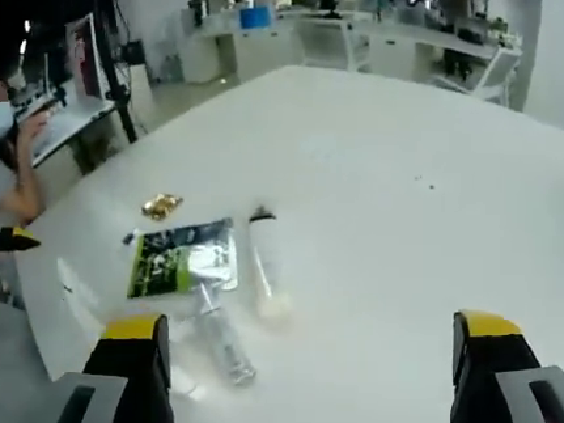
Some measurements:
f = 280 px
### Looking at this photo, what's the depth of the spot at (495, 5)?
Around 104.0 in

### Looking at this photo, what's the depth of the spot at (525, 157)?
Around 17.5 in

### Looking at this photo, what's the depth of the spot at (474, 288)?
Around 10.7 in

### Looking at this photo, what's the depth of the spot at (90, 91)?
Around 23.2 in

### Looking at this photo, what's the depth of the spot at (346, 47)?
Around 63.5 in

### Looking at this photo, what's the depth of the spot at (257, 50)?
Around 99.6 in

